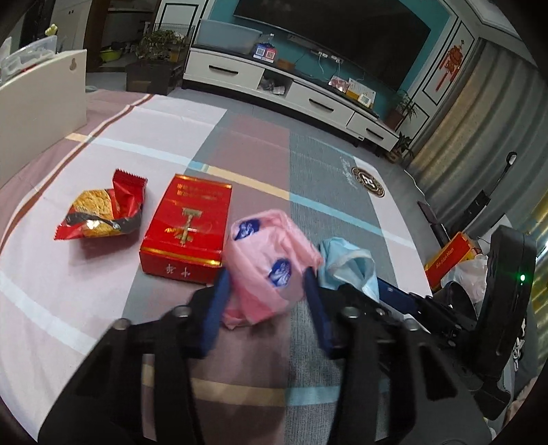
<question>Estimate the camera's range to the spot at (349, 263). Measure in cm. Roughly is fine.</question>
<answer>Roughly 16 cm</answer>
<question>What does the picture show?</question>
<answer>A black robotic gripper is over a table with a striped, checked covering, near a red box, a crumpled red and gold packet, and crumpled pink and pale blue items, with a TV and a white cabinet in the background.</answer>
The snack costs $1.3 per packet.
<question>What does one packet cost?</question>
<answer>$1.3</answer>
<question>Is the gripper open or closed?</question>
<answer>The gripper is open.</answer>
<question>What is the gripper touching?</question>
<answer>The gripper appears to be at the crumpled pink item, though it isn't clear whether it is touching it.</answer>
